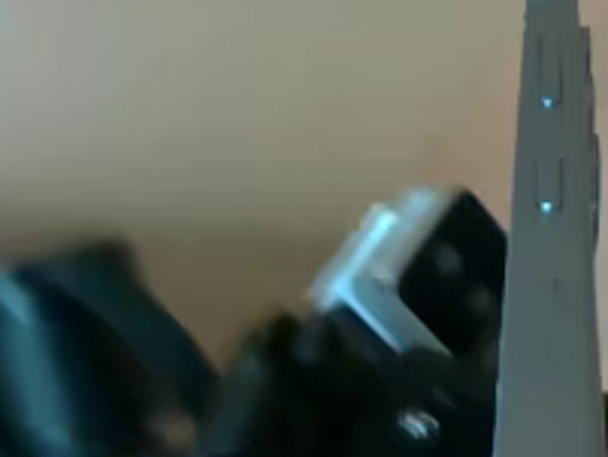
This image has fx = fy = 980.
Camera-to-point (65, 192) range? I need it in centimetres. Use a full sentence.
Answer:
Point (65, 192) appears at a camera distance of 89.1 cm.
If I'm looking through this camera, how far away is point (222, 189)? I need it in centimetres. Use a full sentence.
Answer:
The picture puts point (222, 189) at a depth of 88.6 cm.
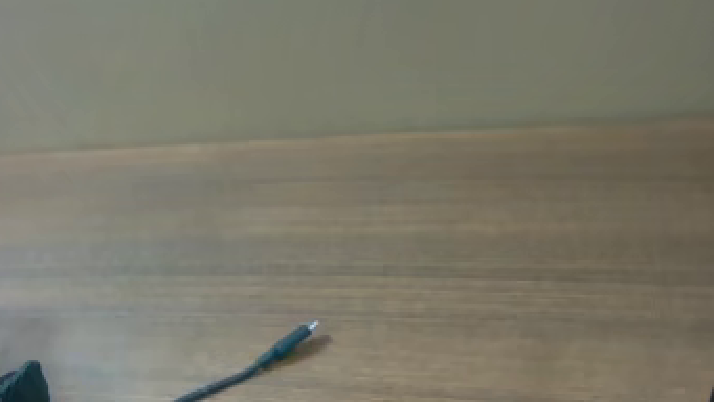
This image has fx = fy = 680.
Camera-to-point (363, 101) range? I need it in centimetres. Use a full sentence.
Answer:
Point (363, 101) appears at a camera distance of 64.1 cm.
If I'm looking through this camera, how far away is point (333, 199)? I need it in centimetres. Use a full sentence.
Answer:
The picture puts point (333, 199) at a depth of 55.1 cm.
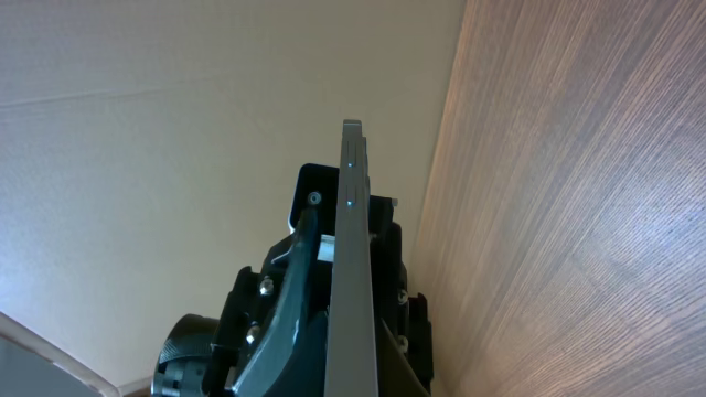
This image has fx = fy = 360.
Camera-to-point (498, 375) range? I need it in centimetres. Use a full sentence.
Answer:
Point (498, 375) appears at a camera distance of 60.0 cm.
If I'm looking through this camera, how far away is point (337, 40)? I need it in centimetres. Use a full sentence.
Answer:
The picture puts point (337, 40) at a depth of 42.0 cm.
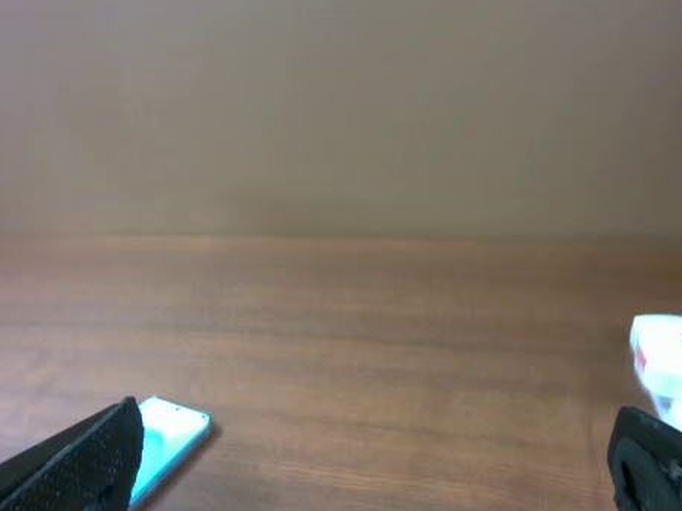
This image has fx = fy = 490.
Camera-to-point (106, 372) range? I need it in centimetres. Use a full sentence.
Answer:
Point (106, 372) appears at a camera distance of 44.1 cm.
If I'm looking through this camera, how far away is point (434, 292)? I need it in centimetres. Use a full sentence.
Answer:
The picture puts point (434, 292) at a depth of 50.3 cm.
